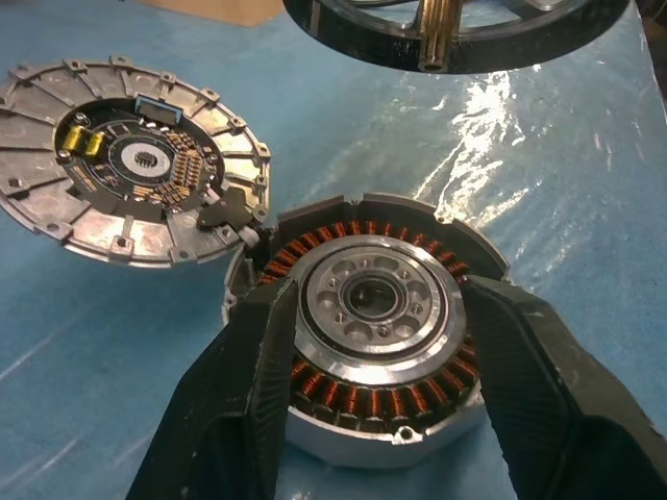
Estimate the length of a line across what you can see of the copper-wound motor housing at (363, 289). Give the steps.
Actual size ≈ 9.5 cm
Edge pixels: (335, 465), (379, 194)
Size in the image = √((379 − 335)² + (465 − 194)²) = 275 px
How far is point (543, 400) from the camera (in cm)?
6.7
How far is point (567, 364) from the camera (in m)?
0.066
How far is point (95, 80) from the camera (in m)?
0.147
